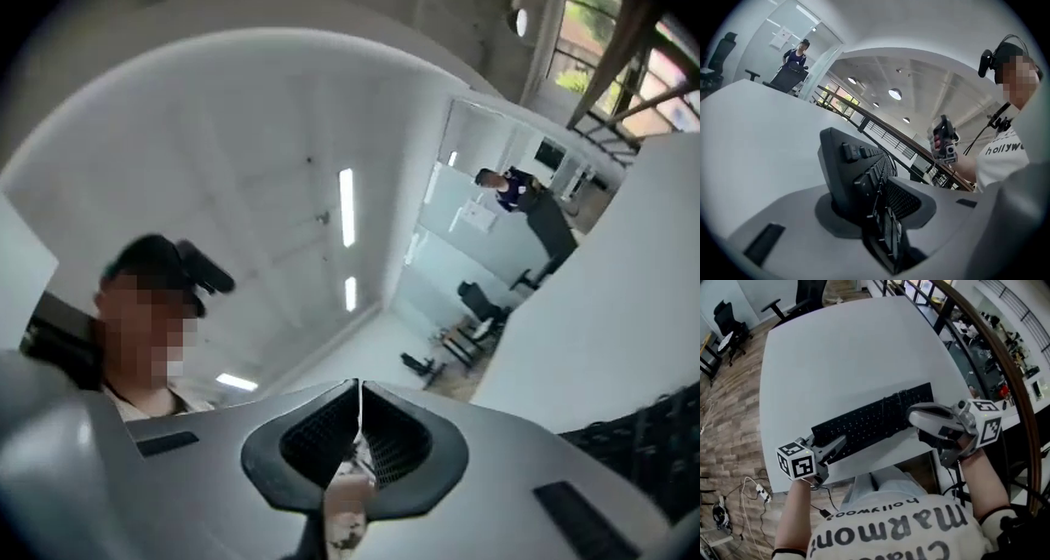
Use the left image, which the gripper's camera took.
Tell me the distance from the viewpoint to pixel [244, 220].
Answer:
Approx. 2552 millimetres
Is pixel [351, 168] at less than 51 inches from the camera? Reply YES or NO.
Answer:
NO
